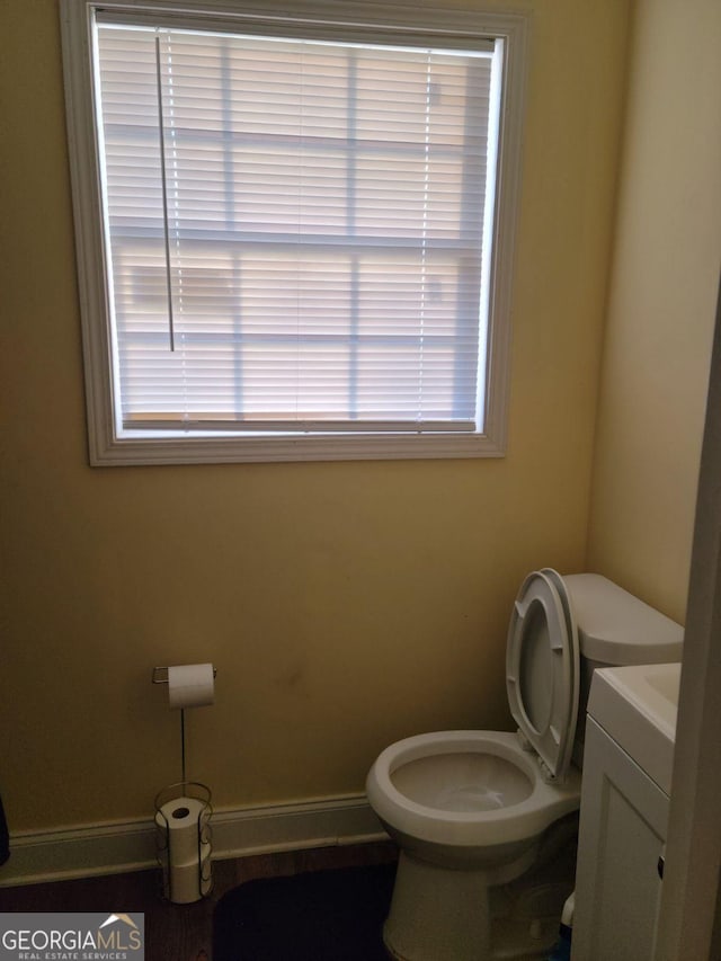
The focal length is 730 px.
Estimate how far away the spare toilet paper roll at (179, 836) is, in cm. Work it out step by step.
Edges: (181, 797), (181, 866)
Physical size ≈ 18.6 cm
Size in pixels = 866 − 797 = 69 px
Distance = focal length × physical size ÷ size in pixels = 730 × 18.6 ÷ 69 = 196.8 cm
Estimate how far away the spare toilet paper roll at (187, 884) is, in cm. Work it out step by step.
Edges: (168, 884), (212, 884)
Physical size ≈ 11.5 cm
Size in pixels = 212 − 168 = 44 px
Distance = focal length × physical size ÷ size in pixels = 730 × 11.5 ÷ 44 = 190.8 cm
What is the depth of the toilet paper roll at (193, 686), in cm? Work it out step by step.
Edges: (167, 686), (214, 686)
Physical size ≈ 12.4 cm
Size in pixels = 214 − 167 = 47 px
Distance = focal length × physical size ÷ size in pixels = 730 × 12.4 ÷ 47 = 192.6 cm
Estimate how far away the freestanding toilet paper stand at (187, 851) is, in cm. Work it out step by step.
Edges: (182, 782), (185, 905)
Physical size ≈ 32.9 cm
Size in pixels = √((185 − 182)² + (905 − 782)²) = 123 px
Distance = focal length × physical size ÷ size in pixels = 730 × 32.9 ÷ 123 = 195.3 cm
